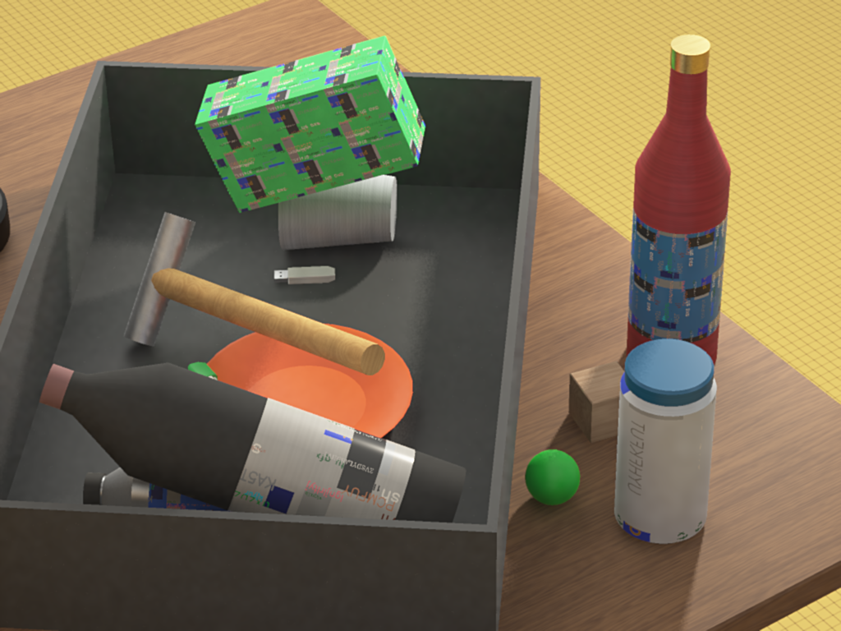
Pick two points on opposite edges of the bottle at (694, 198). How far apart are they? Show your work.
Actual size ≈ 7.4 cm
Edges: (634, 195), (728, 201)
Size in pixels = sqrt((728 - 634)^2 + (201 - 195)^2) = 94 px
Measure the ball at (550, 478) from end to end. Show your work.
Actual size ≈ 4.2 cm
Edges: (533, 496), (572, 457)
Size in pixels = sqrt((572 - 533)^2 + (496 - 457)^2) = 55 px
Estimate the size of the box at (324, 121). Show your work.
Actual size ≈ 17.8 cm
Edges: (209, 154), (413, 97)
Size in pixels = sqrt((413 - 209)^2 + (154 - 97)^2) = 212 px
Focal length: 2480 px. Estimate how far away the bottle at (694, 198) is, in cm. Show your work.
Depth = focal length * actual size / size in pixels = 2480 * 7.4 / 94 = 195.2 cm
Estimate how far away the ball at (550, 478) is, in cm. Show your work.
Depth = focal length * actual size / size in pixels = 2480 * 4.2 / 55 = 189.4 cm
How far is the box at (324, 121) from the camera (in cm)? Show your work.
Depth = focal length * actual size / size in pixels = 2480 * 17.8 / 212 = 208.2 cm
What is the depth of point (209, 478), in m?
1.790
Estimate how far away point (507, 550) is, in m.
1.896
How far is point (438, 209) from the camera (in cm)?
225.1
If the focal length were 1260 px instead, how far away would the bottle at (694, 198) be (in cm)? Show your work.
Depth = focal length * actual size / size in pixels = 1260 * 7.4 / 94 = 99.2 cm
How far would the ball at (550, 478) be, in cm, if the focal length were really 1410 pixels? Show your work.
Depth = focal length * actual size / size in pixels = 1410 * 4.2 / 55 = 107.7 cm
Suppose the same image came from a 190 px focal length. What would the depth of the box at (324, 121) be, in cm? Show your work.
Depth = focal length * actual size / size in pixels = 190 * 17.8 / 212 = 16.0 cm
